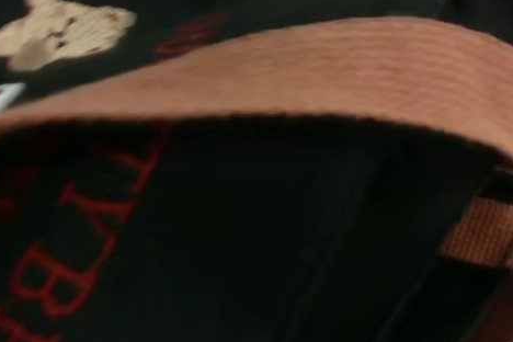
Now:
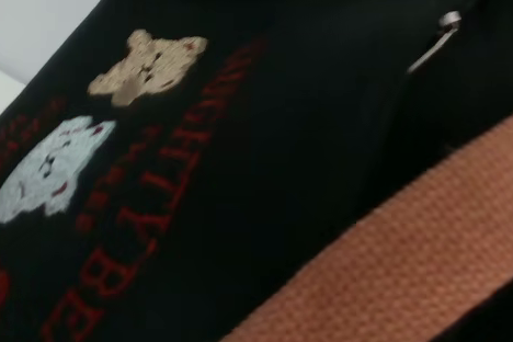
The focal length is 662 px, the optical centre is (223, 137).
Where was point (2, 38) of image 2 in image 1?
out of view
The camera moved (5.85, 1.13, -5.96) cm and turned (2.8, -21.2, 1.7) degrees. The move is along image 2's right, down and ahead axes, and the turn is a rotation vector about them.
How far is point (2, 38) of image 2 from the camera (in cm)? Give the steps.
Same point in image 1: out of view, so can't triangulate
Estimated depth ≈ 78.9 cm
